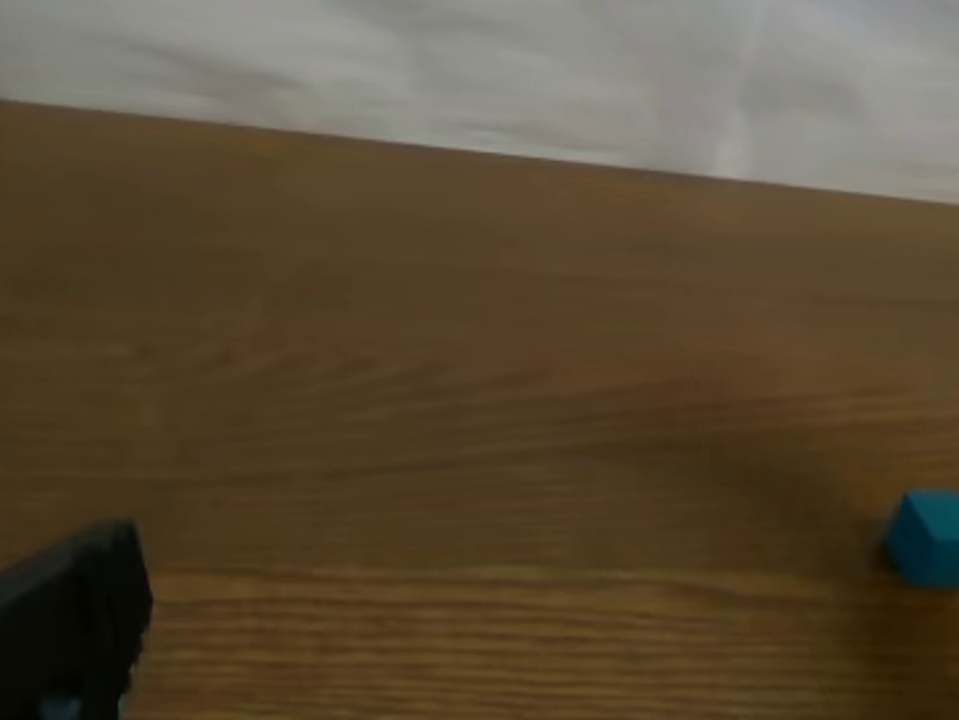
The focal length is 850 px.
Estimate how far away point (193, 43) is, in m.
0.571
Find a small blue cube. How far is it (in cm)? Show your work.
Pixel: (936, 534)
Edges: (919, 584), (950, 491)
Size in the image = sqrt((950 - 919)**2 + (584 - 491)**2) = 98 px
True size ~ 3.9 cm
Depth = focal length * true size / size in the image = 850 * 3.9 / 98 = 33.8 cm
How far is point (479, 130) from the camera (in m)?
0.630
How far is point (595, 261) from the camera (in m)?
0.525
